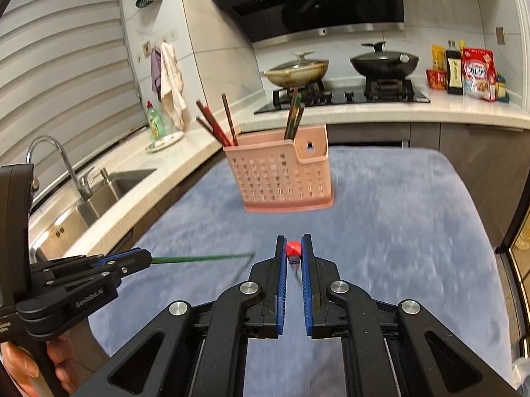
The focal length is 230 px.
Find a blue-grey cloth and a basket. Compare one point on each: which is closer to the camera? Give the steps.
Blue-grey cloth: at (403, 232), depth ≈ 34.3 cm
Basket: at (278, 174), depth ≈ 40.8 cm
Compare the depths: 34.3 < 40.8
Closer: blue-grey cloth
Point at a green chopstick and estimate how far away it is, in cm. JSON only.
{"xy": [251, 254], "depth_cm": 36.6}
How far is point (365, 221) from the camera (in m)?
0.384
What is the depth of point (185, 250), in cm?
39.4
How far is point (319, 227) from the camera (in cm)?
39.7
